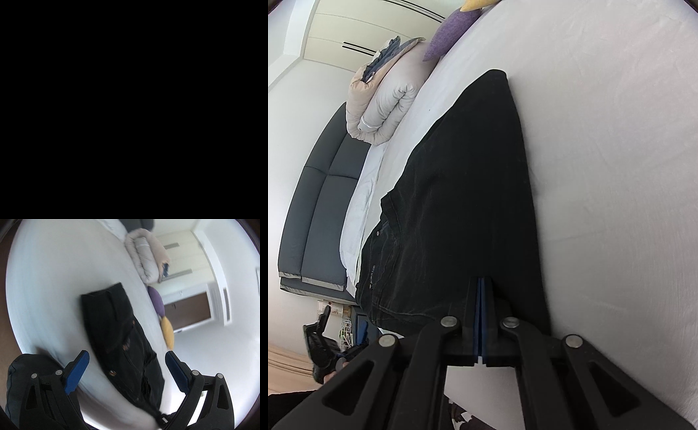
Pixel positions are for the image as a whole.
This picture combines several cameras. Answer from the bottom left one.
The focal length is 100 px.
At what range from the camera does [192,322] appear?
3.106 m

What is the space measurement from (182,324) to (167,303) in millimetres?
971

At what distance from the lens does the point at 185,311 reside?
3053mm

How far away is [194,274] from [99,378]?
317.9 centimetres

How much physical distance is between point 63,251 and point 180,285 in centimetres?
302.3

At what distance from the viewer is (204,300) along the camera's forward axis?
268.4cm

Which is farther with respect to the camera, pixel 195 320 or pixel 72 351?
pixel 195 320

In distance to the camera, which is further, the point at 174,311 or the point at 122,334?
the point at 174,311

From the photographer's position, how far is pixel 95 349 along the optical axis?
17.9cm

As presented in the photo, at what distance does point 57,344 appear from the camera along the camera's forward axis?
118mm

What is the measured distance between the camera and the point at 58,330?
124mm

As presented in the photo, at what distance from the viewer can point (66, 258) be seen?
0.162 m

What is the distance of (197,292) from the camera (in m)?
2.614

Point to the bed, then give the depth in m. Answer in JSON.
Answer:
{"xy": [48, 284], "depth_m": 0.119}

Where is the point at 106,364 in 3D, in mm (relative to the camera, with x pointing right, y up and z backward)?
(-42, -73, -177)

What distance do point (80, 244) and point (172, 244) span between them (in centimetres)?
296.4

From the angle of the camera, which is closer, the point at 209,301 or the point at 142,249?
the point at 142,249

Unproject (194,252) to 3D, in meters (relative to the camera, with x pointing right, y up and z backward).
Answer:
(1.861, 2.086, -1.835)
